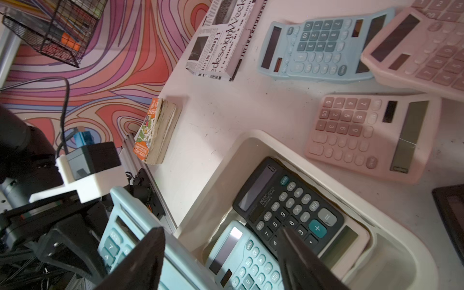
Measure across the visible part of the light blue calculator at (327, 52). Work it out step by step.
Real size ≈ 12.8 cm
Opposite edges: (324, 19), (331, 82)
Size in pixels = √((331 − 324)² + (82 − 19)²) = 63 px
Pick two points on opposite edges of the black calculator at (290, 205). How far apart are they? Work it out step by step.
Real size ≈ 12.1 cm
Opposite edges: (260, 238), (311, 185)
Size in pixels = √((311 − 260)² + (238 − 185)²) = 74 px
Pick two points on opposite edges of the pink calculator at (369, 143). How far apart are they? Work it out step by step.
Real size ≈ 11.7 cm
Opposite edges: (362, 172), (382, 96)
Size in pixels = √((382 − 362)² + (172 − 96)²) = 79 px
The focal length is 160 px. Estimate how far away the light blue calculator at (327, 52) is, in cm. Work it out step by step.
Distance = focal length × real size / size in pixels = 160 × 12.8 / 63 = 32.5 cm
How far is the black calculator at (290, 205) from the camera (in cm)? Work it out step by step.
Distance = focal length × real size / size in pixels = 160 × 12.1 / 74 = 26.2 cm
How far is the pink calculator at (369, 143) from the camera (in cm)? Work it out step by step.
Distance = focal length × real size / size in pixels = 160 × 11.7 / 79 = 23.7 cm
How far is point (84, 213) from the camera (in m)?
0.190
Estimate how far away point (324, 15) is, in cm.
35.8
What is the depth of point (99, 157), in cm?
15.1
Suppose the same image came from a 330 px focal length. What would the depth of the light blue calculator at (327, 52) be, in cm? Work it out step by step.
Distance = focal length × real size / size in pixels = 330 × 12.8 / 63 = 67.0 cm
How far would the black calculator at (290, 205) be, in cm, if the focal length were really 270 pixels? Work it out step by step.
Distance = focal length × real size / size in pixels = 270 × 12.1 / 74 = 44.1 cm
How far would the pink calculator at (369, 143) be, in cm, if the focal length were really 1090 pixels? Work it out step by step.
Distance = focal length × real size / size in pixels = 1090 × 11.7 / 79 = 161.4 cm
